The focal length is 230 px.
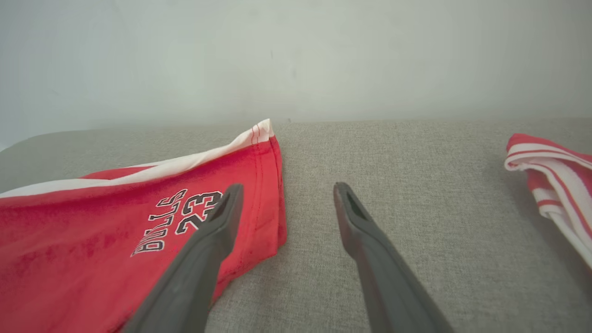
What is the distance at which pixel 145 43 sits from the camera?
0.368m

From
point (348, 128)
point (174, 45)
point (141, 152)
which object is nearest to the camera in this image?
point (348, 128)

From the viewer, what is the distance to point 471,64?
30.6cm

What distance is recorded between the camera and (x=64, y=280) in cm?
14.1

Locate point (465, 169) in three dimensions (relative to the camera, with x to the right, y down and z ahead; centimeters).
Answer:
(12.7, -1.0, 16.9)

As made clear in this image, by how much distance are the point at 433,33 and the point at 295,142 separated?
0.791 ft

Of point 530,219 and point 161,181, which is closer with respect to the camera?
point 530,219

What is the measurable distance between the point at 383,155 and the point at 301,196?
81mm

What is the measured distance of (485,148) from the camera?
0.592 ft

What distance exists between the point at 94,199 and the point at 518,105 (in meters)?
0.540

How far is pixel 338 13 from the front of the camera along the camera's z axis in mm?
294

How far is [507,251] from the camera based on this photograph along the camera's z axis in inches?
4.82

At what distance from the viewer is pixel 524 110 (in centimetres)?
33.5

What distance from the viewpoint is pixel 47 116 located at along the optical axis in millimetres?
541

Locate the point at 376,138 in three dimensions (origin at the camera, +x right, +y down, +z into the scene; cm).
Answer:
(7.5, -4.2, 21.5)

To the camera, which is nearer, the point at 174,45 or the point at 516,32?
the point at 516,32

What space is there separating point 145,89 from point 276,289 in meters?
0.477
